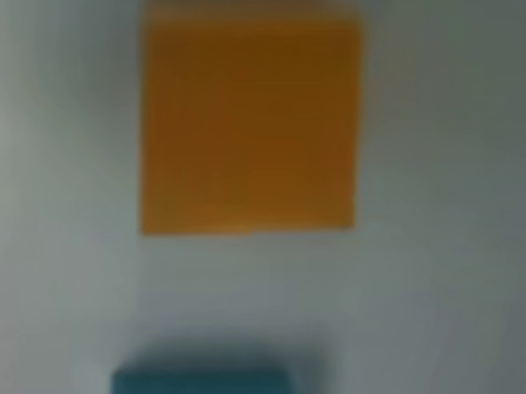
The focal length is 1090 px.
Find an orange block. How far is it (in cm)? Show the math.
Position in the image: (249, 80)
Endpoints: (144, 116), (358, 116)
Size in pixels = 358 - 144 = 214 px
True size ≈ 3.8 cm
Depth = focal length × true size / size in pixels = 1090 × 3.8 / 214 = 19.4 cm
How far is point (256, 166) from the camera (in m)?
0.20
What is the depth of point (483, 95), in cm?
24.2
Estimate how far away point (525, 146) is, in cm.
24.4
